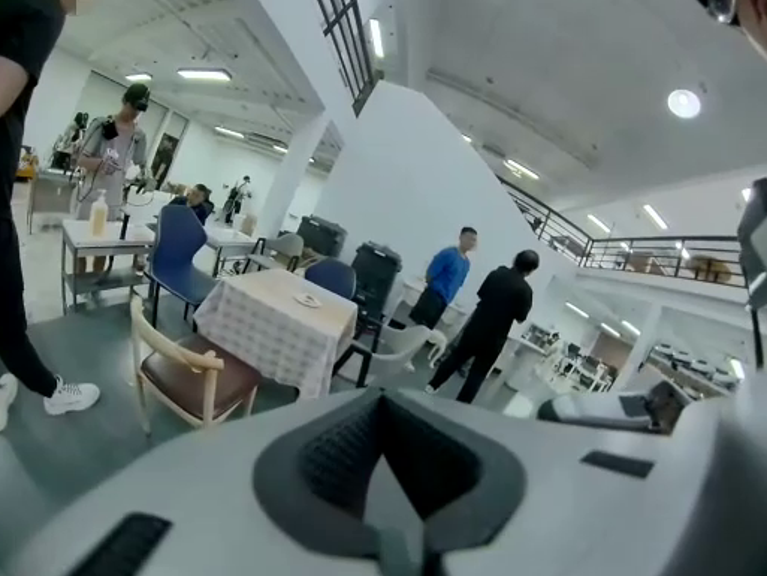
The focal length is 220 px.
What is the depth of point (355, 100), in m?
3.146
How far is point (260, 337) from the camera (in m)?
0.954
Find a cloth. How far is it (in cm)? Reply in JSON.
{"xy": [251, 314], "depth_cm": 94.1}
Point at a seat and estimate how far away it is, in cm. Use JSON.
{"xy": [184, 373], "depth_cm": 62.3}
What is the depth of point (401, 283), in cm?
320.3
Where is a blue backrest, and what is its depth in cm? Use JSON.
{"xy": [331, 274], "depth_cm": 183.0}
